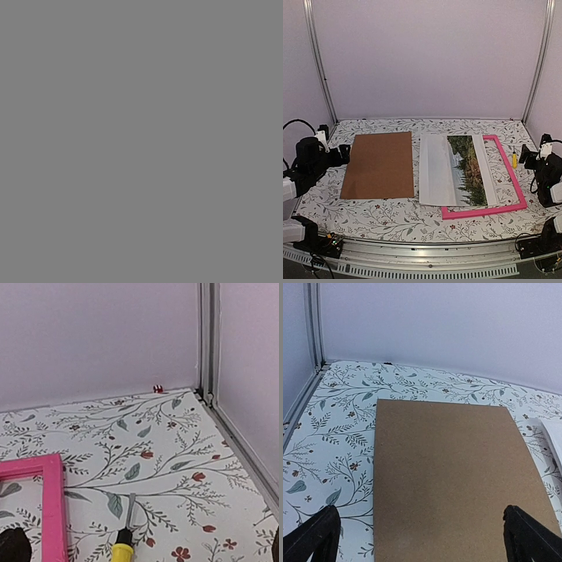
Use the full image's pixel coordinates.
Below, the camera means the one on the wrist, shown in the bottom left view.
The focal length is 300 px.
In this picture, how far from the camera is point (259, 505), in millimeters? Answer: 286mm
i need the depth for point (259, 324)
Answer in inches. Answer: 13.9in
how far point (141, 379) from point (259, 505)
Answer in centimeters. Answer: 31.9cm
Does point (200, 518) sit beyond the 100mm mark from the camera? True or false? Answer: True
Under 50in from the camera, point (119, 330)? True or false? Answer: True
